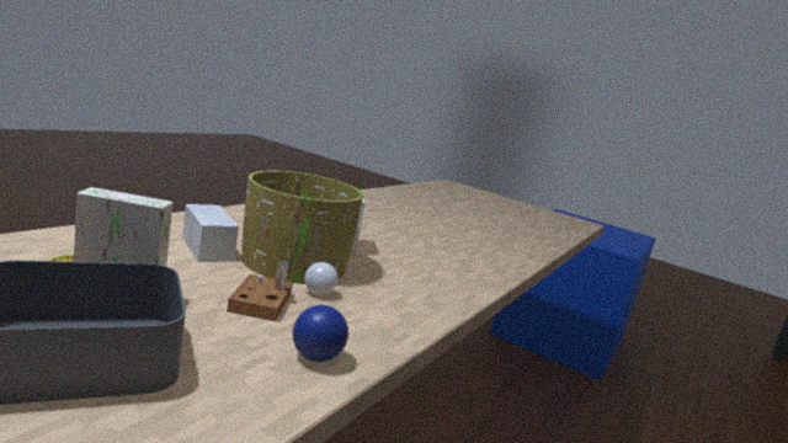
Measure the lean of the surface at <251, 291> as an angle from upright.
89 degrees

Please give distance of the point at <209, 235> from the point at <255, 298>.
0.155 m

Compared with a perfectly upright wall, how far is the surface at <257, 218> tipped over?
1 degree

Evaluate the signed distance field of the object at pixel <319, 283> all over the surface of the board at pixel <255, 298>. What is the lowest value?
0.017 m

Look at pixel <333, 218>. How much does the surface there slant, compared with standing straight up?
1 degree

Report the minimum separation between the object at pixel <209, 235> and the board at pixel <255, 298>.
0.082 m

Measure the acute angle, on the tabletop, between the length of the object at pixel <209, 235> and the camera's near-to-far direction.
35 degrees

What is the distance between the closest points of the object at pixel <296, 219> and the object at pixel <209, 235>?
0.007 m

